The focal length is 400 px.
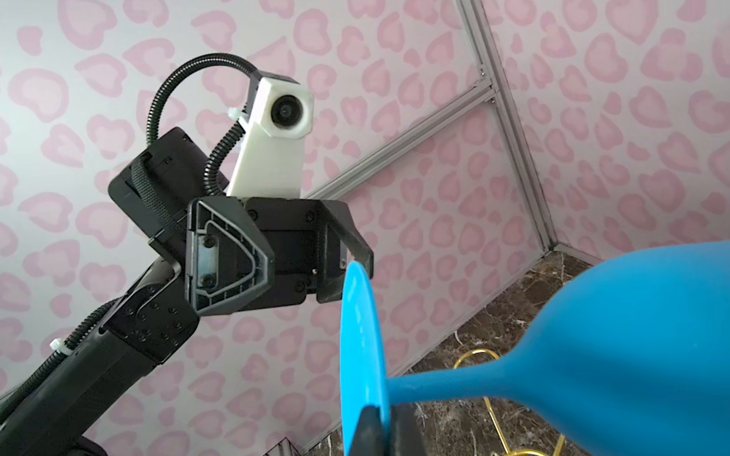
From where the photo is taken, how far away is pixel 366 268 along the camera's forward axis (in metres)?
0.219

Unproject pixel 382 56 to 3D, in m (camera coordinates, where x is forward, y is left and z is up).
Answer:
(0.730, -0.035, 0.305)

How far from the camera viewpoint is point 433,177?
0.833m

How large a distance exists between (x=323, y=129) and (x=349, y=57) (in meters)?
0.133

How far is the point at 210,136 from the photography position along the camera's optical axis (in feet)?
2.218

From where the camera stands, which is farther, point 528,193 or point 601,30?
point 528,193

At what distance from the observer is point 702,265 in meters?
0.130

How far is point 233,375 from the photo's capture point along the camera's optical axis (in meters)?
0.796

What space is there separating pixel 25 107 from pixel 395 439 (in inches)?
29.11

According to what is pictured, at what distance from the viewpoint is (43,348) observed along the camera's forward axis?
2.213ft

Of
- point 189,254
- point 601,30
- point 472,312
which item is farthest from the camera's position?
point 472,312

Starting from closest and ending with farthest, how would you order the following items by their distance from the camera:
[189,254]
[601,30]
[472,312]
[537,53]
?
[189,254] < [601,30] < [537,53] < [472,312]

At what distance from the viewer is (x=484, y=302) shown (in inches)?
37.14

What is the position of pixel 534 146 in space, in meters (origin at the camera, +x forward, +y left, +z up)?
(0.824, -0.366, 0.165)

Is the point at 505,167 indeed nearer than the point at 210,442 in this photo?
No

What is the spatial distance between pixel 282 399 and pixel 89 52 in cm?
67.2

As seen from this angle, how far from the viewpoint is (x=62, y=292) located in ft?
2.178

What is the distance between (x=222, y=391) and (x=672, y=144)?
2.841 ft

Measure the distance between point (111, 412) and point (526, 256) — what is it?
2.973 ft

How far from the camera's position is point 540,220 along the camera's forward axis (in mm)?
922

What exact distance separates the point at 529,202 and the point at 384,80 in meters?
0.439

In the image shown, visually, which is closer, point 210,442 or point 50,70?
point 50,70

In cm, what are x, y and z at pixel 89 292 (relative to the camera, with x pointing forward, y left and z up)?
(67.7, 44.9, -9.6)
